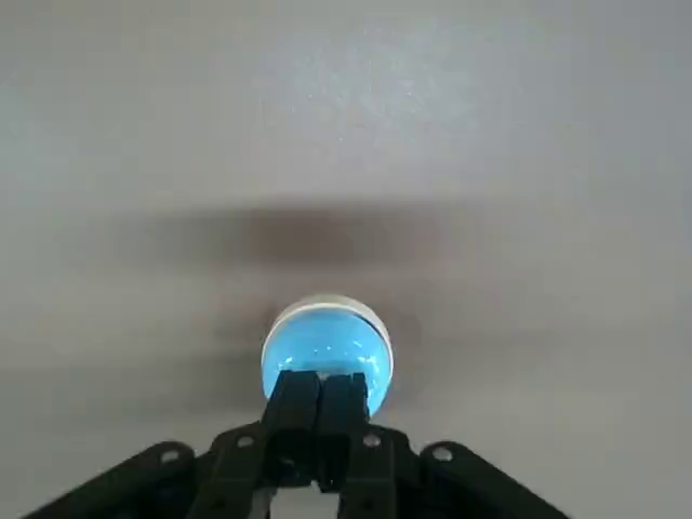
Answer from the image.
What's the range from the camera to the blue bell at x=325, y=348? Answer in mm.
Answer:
176 millimetres
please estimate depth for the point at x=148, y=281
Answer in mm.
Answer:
199 millimetres
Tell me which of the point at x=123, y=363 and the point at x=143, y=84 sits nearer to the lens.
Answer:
the point at x=143, y=84
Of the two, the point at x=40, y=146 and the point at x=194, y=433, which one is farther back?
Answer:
the point at x=194, y=433
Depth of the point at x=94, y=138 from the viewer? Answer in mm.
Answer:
184 millimetres
